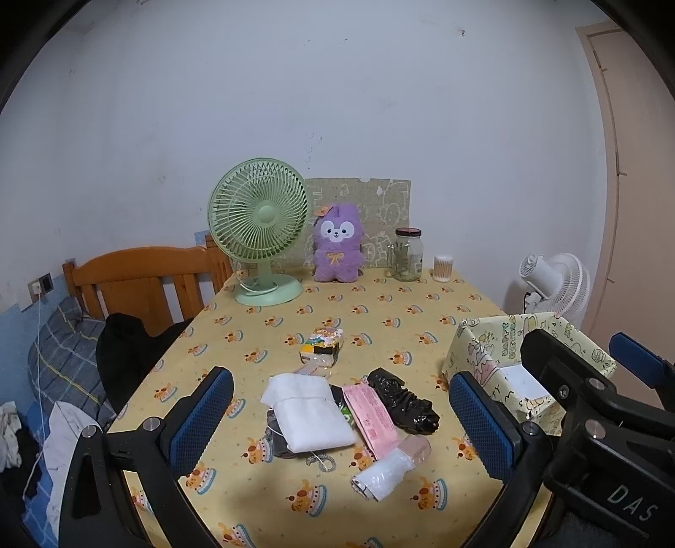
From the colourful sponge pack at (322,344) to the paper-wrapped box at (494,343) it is 25.3 centimetres.
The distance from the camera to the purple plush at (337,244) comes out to 67.0 centimetres.
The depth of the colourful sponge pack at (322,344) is 39.3 centimetres.
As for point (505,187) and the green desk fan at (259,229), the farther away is point (505,187).
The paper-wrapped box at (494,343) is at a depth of 30.7 centimetres.
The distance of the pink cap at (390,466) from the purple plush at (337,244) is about 55.2 centimetres.
